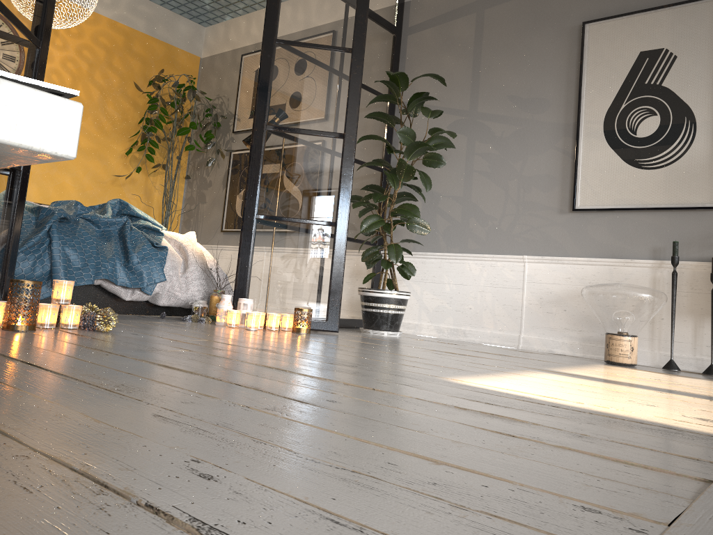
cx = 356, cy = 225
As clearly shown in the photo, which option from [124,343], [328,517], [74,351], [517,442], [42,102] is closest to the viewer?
[42,102]

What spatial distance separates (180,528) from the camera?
62 centimetres

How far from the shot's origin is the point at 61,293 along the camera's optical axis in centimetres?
247

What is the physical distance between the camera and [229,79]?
20.7ft

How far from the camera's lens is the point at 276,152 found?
149 inches

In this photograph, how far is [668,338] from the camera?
3430mm

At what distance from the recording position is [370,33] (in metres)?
4.66

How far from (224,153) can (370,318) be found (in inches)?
115

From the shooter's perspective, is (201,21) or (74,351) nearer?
(74,351)

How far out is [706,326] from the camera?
10.9ft

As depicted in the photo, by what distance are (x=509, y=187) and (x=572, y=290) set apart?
0.81 metres

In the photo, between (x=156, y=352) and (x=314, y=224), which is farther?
(x=314, y=224)

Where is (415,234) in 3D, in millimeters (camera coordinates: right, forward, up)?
(439, 4596, -67)

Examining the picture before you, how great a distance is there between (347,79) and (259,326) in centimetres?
161

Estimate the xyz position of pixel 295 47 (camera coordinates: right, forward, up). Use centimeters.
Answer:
(-38, 385, 112)

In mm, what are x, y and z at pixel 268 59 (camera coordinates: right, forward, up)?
(-546, 3819, 1027)

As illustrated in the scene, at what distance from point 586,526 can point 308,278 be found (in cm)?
303

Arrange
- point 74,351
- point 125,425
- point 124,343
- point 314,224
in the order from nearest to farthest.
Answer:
1. point 125,425
2. point 74,351
3. point 124,343
4. point 314,224

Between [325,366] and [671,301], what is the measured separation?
2205 millimetres

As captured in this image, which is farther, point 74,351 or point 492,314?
point 492,314

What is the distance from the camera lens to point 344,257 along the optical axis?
147 inches

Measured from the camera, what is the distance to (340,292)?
146 inches

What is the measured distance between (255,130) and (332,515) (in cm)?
325
